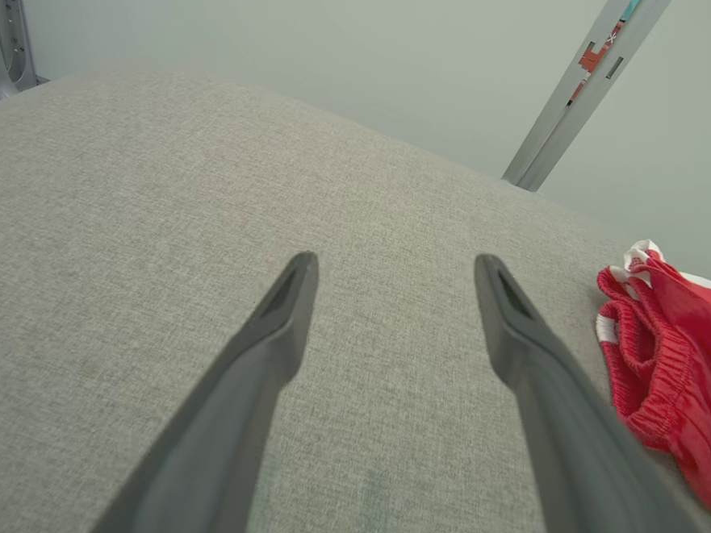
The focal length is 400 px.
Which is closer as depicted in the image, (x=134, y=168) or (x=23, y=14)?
(x=134, y=168)

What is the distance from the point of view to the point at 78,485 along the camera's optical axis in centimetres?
14.9

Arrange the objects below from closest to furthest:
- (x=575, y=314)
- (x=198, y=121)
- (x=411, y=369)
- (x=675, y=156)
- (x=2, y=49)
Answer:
(x=411, y=369), (x=575, y=314), (x=198, y=121), (x=675, y=156), (x=2, y=49)

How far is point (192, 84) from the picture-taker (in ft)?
1.24

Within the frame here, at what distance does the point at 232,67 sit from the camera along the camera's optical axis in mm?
720

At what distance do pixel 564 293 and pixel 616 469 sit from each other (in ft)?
0.85

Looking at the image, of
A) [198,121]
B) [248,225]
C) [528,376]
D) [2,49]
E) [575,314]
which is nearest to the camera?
[528,376]

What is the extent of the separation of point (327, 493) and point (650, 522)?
0.14m

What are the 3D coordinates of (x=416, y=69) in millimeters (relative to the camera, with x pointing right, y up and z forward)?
(103, 336, 643)

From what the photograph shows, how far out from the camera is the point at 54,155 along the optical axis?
0.845ft

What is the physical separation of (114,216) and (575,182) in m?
0.73

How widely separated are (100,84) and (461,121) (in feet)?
1.78

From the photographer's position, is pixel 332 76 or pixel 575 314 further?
pixel 332 76

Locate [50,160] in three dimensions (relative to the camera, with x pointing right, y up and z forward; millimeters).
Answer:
(-194, 68, 253)

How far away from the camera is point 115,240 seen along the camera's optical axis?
0.723ft

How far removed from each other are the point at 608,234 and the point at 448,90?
384 mm

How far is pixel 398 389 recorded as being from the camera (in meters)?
0.20

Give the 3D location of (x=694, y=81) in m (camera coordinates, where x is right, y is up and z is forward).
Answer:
(0.531, 0.290, 0.548)

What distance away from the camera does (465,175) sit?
1.316 ft

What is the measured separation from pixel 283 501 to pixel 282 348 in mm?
110

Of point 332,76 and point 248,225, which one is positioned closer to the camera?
point 248,225

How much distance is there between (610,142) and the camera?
2.095ft

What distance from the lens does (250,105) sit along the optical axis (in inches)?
14.71
